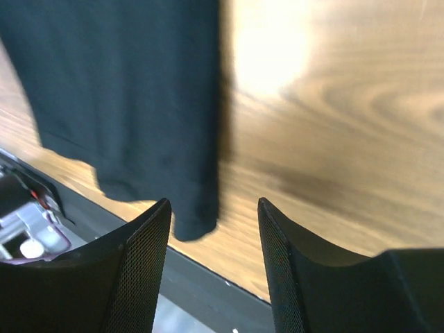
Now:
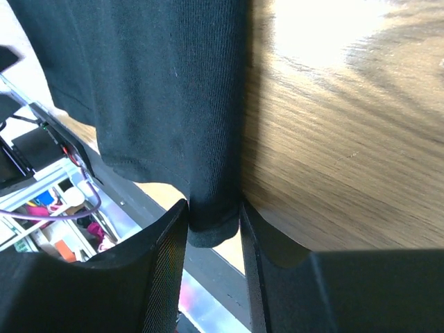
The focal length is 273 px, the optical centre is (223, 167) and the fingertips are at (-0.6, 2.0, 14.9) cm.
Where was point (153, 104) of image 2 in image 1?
[146, 133]
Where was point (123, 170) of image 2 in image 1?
[113, 193]
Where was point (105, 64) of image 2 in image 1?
[105, 104]
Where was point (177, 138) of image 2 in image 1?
[166, 157]
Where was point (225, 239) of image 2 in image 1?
[205, 233]
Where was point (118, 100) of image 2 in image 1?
[116, 132]
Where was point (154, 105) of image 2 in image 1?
[146, 134]
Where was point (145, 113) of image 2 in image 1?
[138, 141]
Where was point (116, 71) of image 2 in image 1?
[117, 109]
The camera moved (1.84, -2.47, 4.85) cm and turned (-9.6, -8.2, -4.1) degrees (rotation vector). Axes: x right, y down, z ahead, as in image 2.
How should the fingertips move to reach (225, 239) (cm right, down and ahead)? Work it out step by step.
Same point in image 1: (205, 233)
Lens distortion: small
With the camera's turn undone = (205, 233) rotated by (9.6, 8.2, 4.1) degrees = (241, 186)
Parallax in y = 186 - 239 = -53 px
Pixels from centre = 186 - 167 = 19 px
Depth = (focal length × move down - pixels from centre × move ahead) / parallax = (273 × (-2.47) - 19 × 4.85) / (-53) = (-674.31 - 92.15) / (-53) = -766.46 / (-53) = 14.5 cm
Right of the camera = (x - centre x) × depth / focal length = (225 - 223) × 14.5 / 273 = 0.1 cm
Down from the camera = (y - centre y) × depth / focal length = (239 - 167) × 14.5 / 273 = 3.8 cm
Offset = (right, down, depth) - fingertips = (0.1, 3.8, 14.5) - (-0.6, 2.0, 14.9) = (0.7, 1.8, -0.4) cm
Between the fingers? yes
